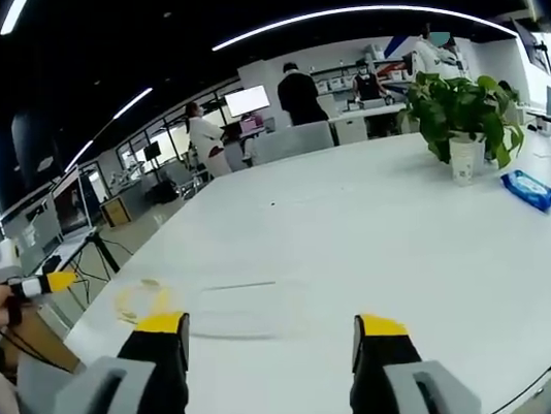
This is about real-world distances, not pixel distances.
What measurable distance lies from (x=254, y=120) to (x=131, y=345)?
10.089 ft

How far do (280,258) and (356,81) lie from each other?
3899 mm

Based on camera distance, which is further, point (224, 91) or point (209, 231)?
point (224, 91)

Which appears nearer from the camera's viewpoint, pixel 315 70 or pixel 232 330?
pixel 232 330

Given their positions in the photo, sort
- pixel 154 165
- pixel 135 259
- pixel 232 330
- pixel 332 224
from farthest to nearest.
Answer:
pixel 154 165, pixel 135 259, pixel 332 224, pixel 232 330

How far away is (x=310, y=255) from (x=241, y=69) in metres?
4.853

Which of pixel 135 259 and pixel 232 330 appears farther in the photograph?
pixel 135 259

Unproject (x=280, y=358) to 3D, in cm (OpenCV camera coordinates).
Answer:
(0.7, 18.3, 21.6)

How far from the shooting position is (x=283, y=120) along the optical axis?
13.821ft

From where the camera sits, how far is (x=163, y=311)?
346 mm

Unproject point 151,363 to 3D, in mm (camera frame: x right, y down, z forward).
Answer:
(-44, 56, 53)

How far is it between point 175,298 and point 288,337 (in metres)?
0.251

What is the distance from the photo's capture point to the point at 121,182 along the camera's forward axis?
419.7 cm

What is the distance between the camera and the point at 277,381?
0.615 ft

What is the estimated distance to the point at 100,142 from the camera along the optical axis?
4.334 metres

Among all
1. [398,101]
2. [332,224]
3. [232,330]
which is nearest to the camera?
[232,330]

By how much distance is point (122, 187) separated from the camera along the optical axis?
13.649ft

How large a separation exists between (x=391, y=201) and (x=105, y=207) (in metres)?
5.244

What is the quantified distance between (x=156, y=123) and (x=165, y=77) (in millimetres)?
1852

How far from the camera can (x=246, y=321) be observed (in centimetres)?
28.7

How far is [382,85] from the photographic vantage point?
3474 mm

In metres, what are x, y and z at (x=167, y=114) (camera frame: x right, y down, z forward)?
(-2.758, -2.414, 4.743)

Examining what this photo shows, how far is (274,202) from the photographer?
66.7 centimetres
